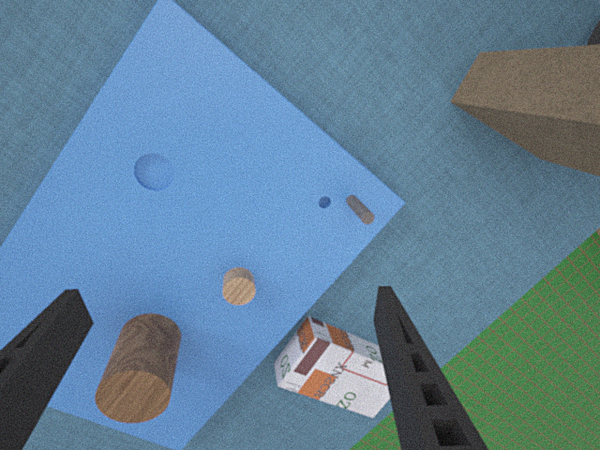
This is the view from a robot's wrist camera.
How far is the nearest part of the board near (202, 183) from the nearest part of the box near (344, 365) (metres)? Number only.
0.01
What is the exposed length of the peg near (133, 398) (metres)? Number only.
0.04
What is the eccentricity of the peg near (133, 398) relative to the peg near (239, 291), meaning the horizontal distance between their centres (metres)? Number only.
0.06
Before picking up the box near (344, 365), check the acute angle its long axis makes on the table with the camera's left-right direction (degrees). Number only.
33
